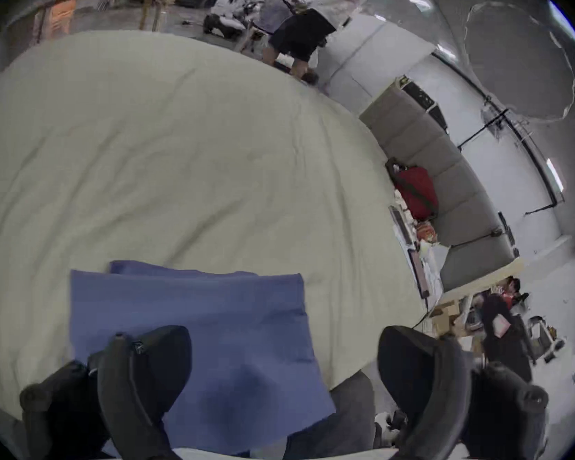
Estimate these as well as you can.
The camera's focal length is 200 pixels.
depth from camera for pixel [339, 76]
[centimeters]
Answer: about 243.3 cm
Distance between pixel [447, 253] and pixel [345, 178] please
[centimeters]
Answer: about 58.7 cm
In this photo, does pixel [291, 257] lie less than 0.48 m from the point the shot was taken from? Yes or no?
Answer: yes
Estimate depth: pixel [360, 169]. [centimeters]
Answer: about 58.9 cm
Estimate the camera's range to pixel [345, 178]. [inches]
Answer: about 19.0 in
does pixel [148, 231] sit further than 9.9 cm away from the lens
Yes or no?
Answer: yes
